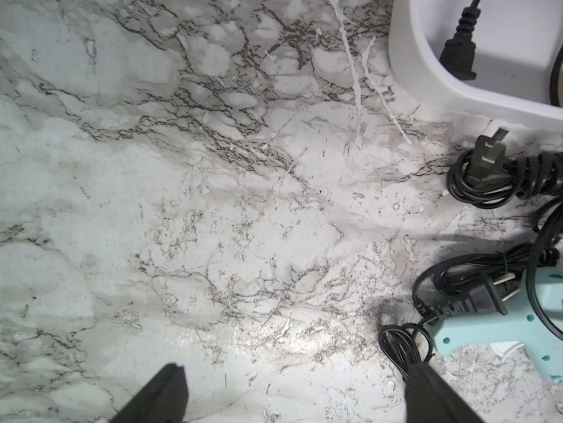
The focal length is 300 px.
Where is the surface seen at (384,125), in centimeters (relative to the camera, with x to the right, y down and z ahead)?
(7.8, -6.0, 22.2)

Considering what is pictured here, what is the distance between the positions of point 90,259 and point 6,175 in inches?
3.06

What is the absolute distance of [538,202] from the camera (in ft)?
0.77

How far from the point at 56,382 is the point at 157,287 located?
0.10 m

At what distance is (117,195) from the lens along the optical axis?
221 mm

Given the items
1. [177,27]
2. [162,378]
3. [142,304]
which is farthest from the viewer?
[142,304]

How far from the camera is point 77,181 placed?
0.22 meters

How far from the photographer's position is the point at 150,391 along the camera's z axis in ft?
0.26

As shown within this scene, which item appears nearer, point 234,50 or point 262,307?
point 234,50

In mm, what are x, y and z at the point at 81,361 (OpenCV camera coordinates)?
(-152, 107, 235)

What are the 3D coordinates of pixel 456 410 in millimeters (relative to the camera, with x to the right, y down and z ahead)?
(42, 44, 71)

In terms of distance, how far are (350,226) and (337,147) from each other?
0.186 ft

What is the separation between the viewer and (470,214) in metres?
0.23

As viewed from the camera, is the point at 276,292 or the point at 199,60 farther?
the point at 276,292

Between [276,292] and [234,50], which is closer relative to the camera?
[234,50]

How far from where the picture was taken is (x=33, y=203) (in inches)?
8.63

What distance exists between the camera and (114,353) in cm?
23.5

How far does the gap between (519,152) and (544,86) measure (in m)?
0.05

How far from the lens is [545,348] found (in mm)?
220

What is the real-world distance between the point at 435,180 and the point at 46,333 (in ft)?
1.03

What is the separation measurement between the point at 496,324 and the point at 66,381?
32.4 centimetres

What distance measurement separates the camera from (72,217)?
0.22m

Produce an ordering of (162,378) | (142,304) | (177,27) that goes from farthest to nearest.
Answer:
(142,304), (177,27), (162,378)
